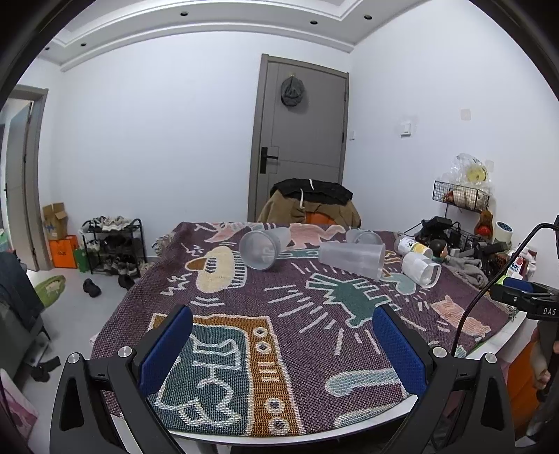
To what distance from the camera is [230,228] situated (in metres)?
0.654

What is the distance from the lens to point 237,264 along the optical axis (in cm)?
49.0

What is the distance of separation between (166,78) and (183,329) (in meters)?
2.157

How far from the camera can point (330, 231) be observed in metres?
0.725

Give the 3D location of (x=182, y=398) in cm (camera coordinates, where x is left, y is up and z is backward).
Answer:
(10.3, -16.3, -16.4)

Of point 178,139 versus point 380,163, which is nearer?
point 380,163

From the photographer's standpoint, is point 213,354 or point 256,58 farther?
point 256,58

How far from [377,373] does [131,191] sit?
2115 millimetres

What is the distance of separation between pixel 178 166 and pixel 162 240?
52.58 inches

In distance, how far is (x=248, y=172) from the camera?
5.905 feet

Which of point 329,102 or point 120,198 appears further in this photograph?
point 329,102

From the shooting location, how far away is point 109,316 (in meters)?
1.096

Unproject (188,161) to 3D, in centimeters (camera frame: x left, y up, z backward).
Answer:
(80.0, 69.8, -163.7)

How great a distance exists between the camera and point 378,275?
439mm

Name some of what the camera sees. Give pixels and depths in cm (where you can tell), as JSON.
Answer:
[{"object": "longer frosted cup", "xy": [351, 258], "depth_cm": 46.6}, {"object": "yellow label", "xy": [415, 248]}, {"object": "clear plastic tumbler", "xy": [421, 270]}]

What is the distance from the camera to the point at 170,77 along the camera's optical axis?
4.255 feet

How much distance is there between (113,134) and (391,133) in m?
2.332

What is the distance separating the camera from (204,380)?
195mm
